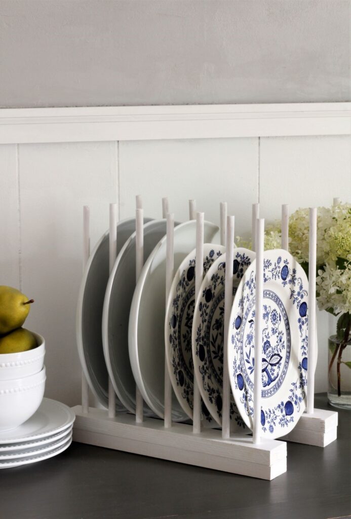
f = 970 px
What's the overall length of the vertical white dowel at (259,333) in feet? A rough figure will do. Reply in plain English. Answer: Best guess, 1ft.
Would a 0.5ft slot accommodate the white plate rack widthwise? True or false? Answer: False.
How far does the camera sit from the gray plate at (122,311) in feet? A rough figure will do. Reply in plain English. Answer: It's 5ft away.
